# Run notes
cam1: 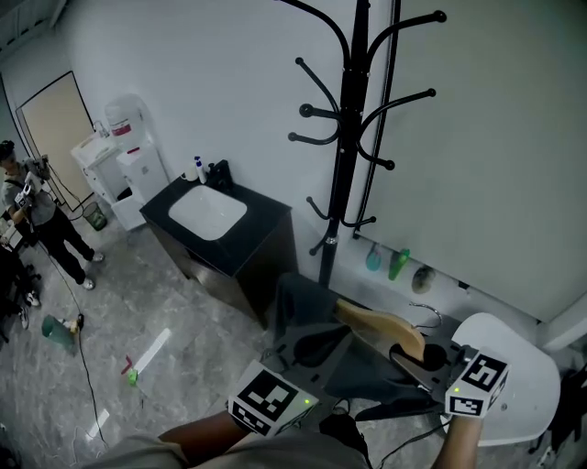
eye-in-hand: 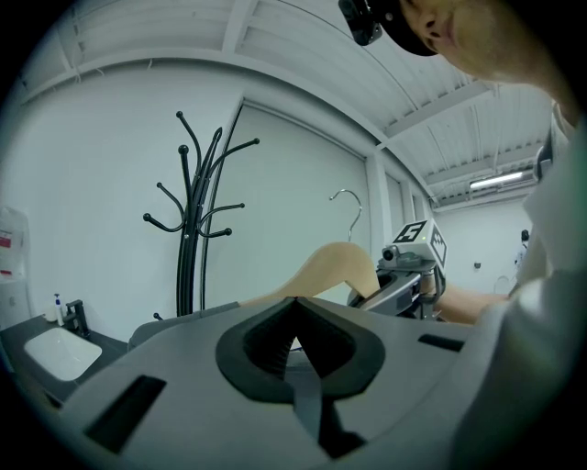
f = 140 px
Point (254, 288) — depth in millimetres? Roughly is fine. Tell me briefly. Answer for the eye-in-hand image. About 819 millimeters.
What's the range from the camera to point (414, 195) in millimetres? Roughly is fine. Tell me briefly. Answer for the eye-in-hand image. Somewhere near 2348 millimeters.
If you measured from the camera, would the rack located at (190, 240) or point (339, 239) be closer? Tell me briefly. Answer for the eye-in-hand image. The rack located at (190, 240), it seems.
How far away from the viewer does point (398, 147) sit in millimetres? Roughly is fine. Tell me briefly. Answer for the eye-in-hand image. About 1451 millimeters from the camera.
